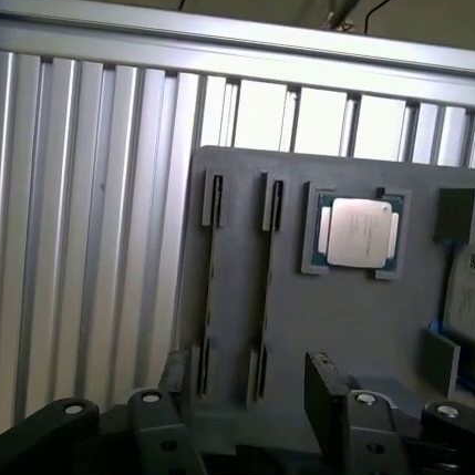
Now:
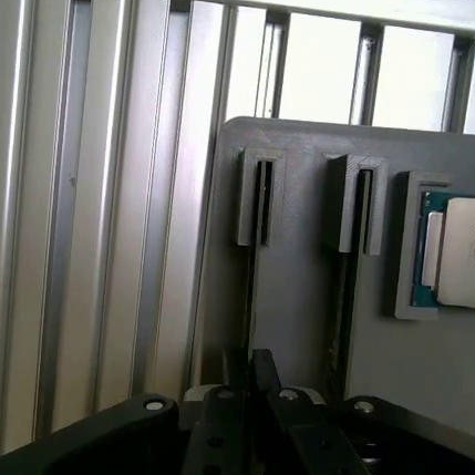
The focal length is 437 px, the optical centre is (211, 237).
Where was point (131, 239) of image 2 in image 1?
[140, 224]
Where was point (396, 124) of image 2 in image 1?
[307, 150]
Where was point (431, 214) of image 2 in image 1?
[323, 208]
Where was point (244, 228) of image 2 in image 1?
[206, 217]
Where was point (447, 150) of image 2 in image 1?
[335, 167]
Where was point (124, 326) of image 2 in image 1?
[136, 278]
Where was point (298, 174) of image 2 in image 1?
[244, 183]
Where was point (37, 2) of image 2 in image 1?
[80, 74]
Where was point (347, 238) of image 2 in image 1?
[267, 222]
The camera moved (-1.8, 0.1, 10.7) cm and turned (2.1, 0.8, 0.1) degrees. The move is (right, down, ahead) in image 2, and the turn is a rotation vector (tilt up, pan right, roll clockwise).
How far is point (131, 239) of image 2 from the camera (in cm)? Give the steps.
In image 1: (140, 224)
Lens distortion: small
Corrected for the turn = (140, 224) rotated by (-2.1, -0.8, -0.1) degrees = (134, 240)
Disparity in x = 134 - 131 = 3 px, too small to triangulate
Depth by eye: about 18.3 cm
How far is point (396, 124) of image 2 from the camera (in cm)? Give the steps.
In image 1: (307, 150)
Lens distortion: small
Corrected for the turn = (307, 150) rotated by (-2.1, -0.8, -0.1) degrees = (300, 167)
Disparity in x = 300 - 396 = -96 px
Pixels from centre = 300 - 211 = 89 px
Depth = (focal length * move right - pixels from centre * move ahead) / disparity = (437 * (-1.8) - 89 * 10.7) / (-96) = (-786.6 - 952.3) / (-96) = -1738.9 / (-96) = 18.1 cm
